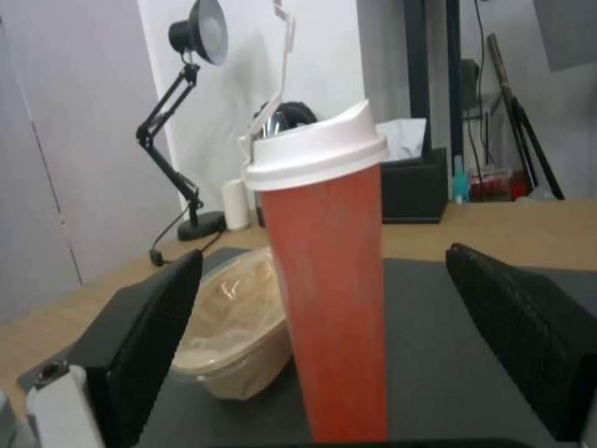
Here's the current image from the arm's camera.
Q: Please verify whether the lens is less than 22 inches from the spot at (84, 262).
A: No
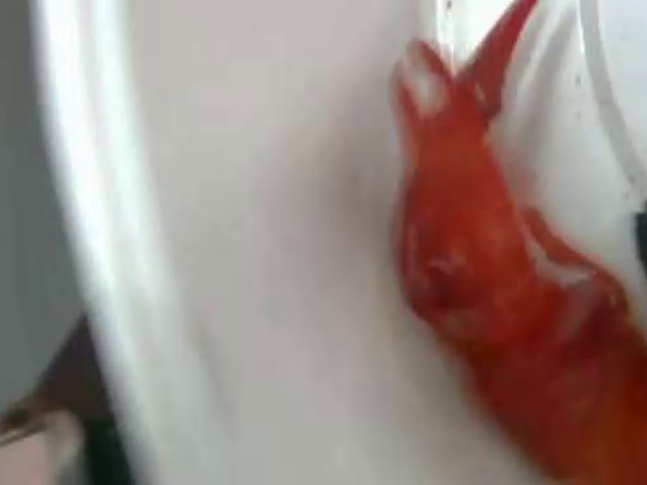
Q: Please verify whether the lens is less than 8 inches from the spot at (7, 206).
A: Yes
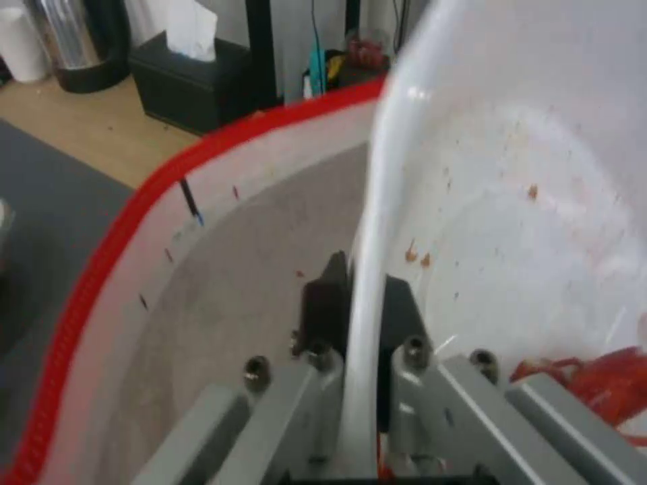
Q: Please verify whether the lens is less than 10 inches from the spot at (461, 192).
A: Yes
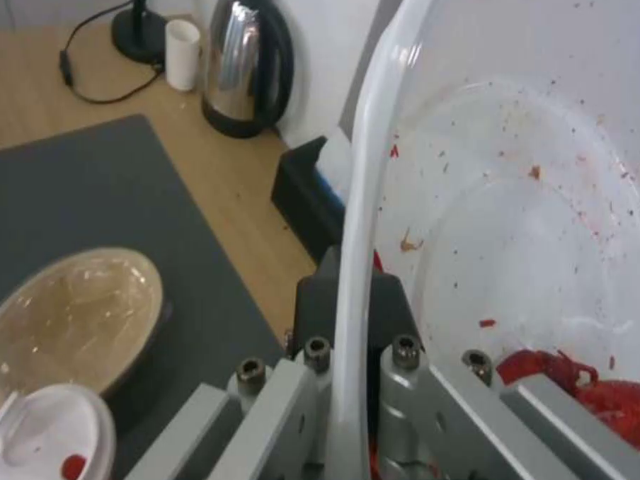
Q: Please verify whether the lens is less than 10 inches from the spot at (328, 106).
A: No
